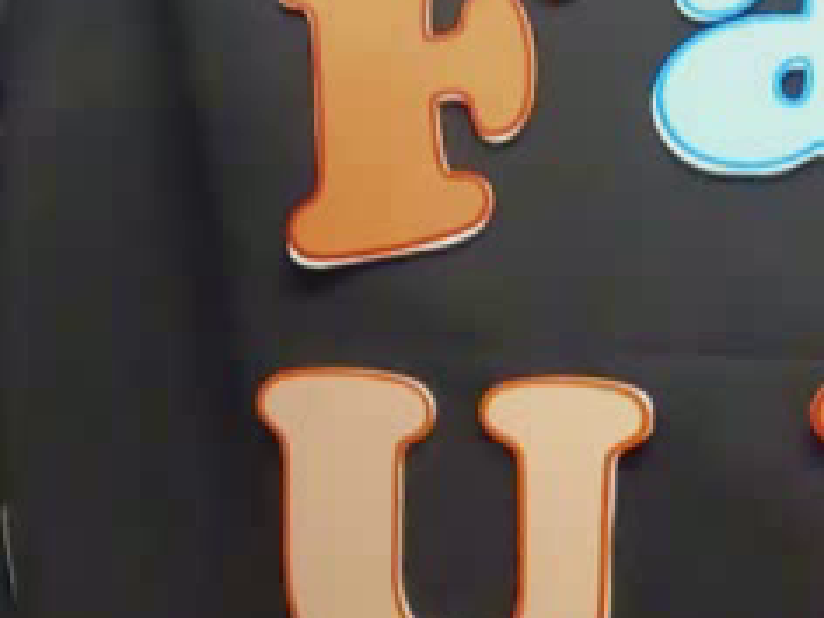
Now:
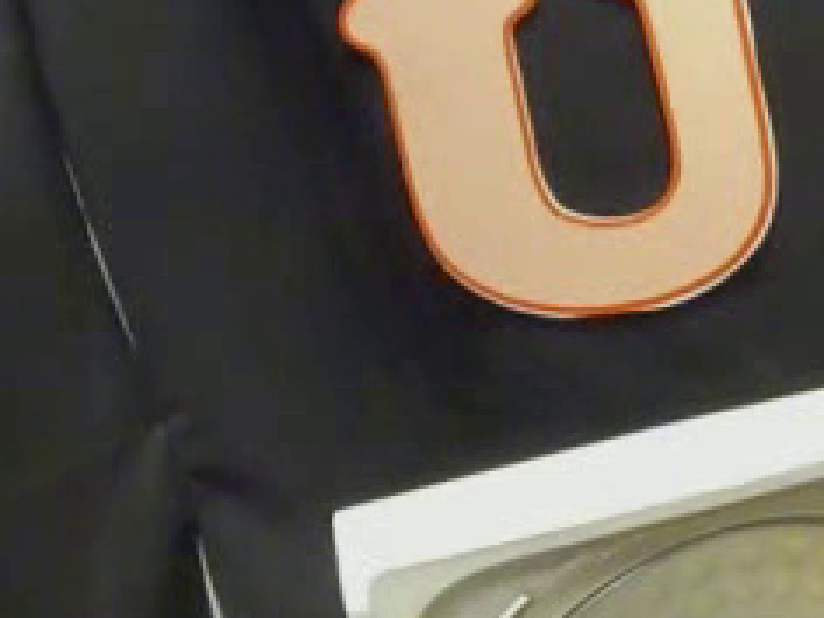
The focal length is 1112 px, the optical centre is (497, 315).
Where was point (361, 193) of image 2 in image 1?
[251, 545]
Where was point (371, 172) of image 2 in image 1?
[260, 534]
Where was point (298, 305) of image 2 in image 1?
out of view
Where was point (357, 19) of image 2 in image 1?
[273, 400]
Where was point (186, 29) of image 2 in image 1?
[130, 350]
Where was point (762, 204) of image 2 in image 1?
out of view
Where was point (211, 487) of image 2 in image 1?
out of view
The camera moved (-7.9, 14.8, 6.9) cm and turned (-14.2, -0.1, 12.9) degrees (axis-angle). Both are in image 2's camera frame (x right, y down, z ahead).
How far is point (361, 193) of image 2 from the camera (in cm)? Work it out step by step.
Same point in image 1: (251, 545)
Lens distortion: too large to triangulate
Estimated depth: about 89.9 cm
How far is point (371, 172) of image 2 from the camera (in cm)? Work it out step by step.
Same point in image 1: (260, 534)
Lens distortion: too large to triangulate
Estimated depth: about 88.8 cm
